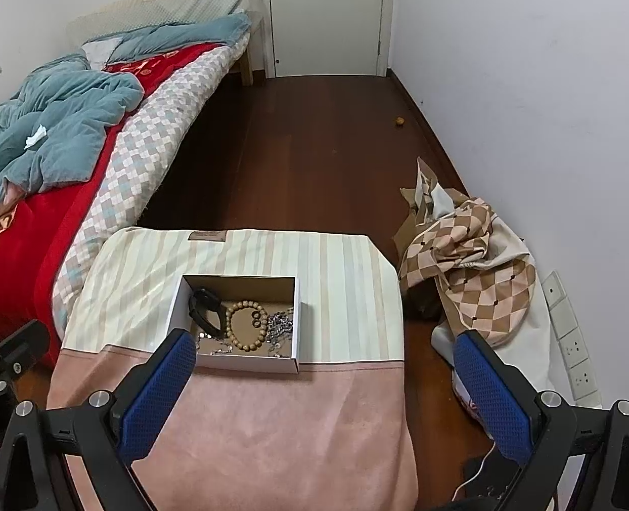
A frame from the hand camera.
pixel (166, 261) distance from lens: 52.3 cm.
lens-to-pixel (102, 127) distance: 68.9 cm.
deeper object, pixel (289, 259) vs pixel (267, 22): Pixel (267, 22).
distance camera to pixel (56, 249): 48.4 cm.
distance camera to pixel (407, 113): 172.2 cm.
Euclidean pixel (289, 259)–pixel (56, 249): 49.7 cm.
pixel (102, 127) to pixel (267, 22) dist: 164.2 cm.
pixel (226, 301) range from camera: 48.0 cm.
